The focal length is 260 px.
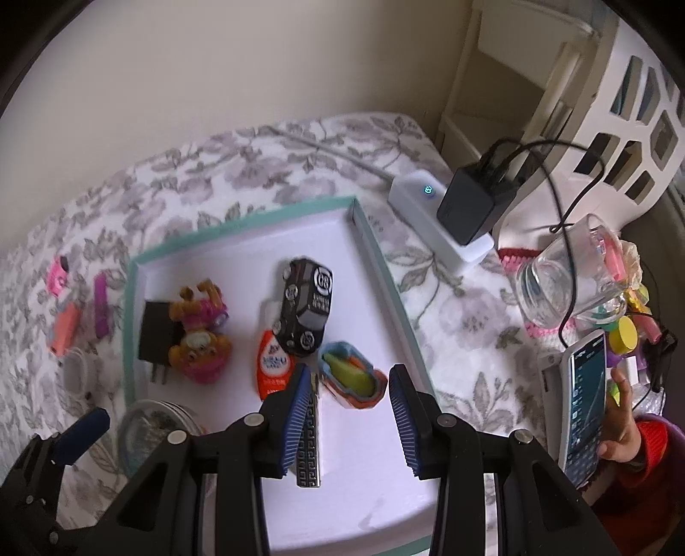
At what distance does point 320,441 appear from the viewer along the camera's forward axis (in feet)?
0.563

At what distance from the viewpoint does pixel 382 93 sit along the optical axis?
338 mm

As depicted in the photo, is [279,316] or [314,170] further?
[314,170]

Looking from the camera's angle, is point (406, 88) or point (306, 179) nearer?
point (306, 179)

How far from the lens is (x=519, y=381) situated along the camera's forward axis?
0.648 ft

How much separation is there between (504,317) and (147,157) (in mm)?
573

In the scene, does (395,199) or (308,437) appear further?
(395,199)

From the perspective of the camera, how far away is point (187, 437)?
0.210 feet

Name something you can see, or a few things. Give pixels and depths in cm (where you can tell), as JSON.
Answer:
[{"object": "patterned metal bar", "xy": [311, 441], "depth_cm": 15.5}, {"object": "phone", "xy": [586, 398]}, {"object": "white power strip", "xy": [421, 201], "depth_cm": 23.5}, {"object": "white basket", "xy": [620, 107]}, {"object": "glass jar", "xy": [564, 282]}, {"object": "black adapter", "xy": [470, 205], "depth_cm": 17.8}]

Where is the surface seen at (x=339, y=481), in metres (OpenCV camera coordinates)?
(-0.006, 0.131, 0.160)

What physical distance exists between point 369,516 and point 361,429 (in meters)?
0.073

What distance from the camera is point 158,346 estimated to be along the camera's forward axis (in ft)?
0.540

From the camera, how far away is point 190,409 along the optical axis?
172 millimetres

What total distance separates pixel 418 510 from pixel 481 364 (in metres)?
0.134

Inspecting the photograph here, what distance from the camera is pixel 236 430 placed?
7.0 centimetres

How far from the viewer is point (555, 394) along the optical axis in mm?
193

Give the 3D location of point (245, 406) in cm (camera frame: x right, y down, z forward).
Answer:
(-7.7, 8.0, 17.8)

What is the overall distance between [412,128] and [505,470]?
0.436 metres
